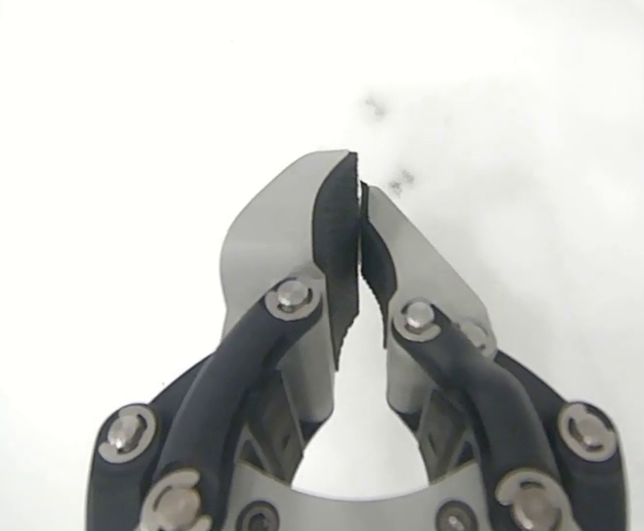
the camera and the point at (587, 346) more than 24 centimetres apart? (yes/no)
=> no
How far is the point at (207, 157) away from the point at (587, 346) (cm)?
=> approx. 15.6 centimetres
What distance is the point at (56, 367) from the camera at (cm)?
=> approx. 25.0 centimetres
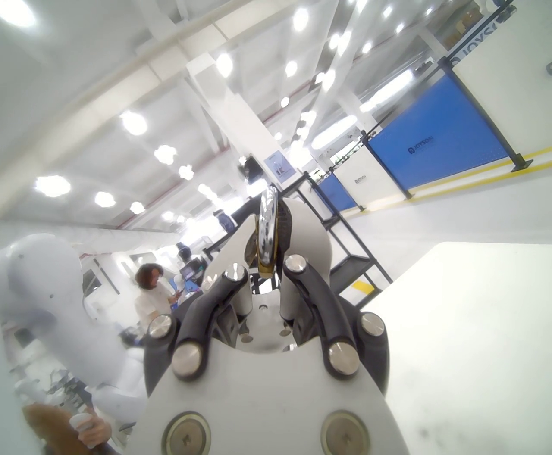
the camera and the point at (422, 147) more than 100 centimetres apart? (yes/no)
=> yes
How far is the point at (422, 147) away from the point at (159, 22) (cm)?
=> approx. 363.1 centimetres
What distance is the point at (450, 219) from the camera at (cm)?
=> approx. 185.4 centimetres
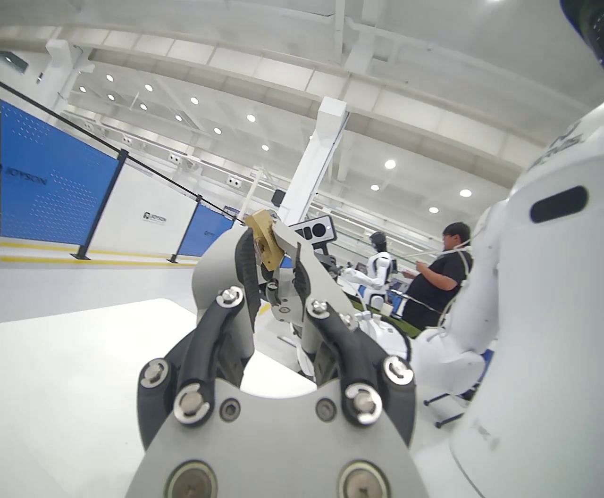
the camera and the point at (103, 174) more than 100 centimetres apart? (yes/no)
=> yes
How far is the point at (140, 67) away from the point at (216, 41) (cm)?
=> approx. 236.7 centimetres
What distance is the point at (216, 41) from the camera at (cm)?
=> approx. 525.9 centimetres
